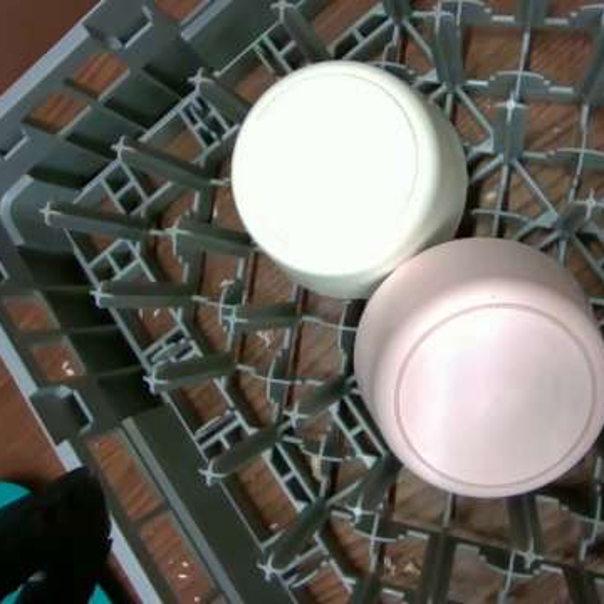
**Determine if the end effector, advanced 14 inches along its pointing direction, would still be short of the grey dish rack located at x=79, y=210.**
No.

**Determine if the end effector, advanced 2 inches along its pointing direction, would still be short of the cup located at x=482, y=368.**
Yes.

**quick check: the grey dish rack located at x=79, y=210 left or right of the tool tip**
Easy: left.

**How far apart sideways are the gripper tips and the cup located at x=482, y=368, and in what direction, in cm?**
For the cup located at x=482, y=368: 4.6 centimetres to the right.

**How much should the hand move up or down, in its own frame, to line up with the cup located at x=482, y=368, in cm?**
For the arm to point straight at the cup located at x=482, y=368, its up/down shift in the gripper frame is 4.4 centimetres down.

